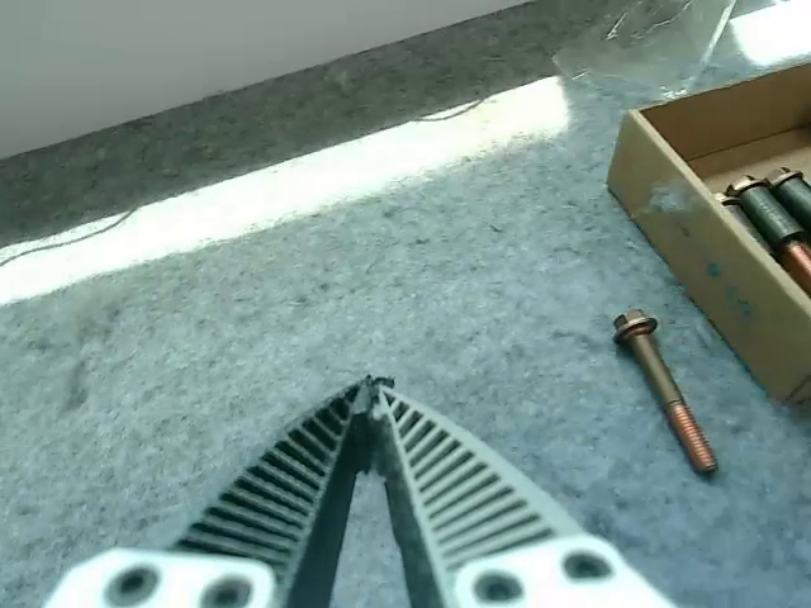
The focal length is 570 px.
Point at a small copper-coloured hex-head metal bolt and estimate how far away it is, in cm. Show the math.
Position in the image: (635, 328)
Edge pixels: (626, 313), (707, 474)
Apparent size = sqrt((707 - 626)^2 + (474 - 313)^2) = 180 px
Real size ≈ 7.5 cm
Distance = focal length * real size / apparent size = 570 * 7.5 / 180 = 23.8 cm
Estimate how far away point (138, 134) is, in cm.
41.3
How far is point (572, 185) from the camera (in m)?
0.34
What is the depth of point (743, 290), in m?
0.24
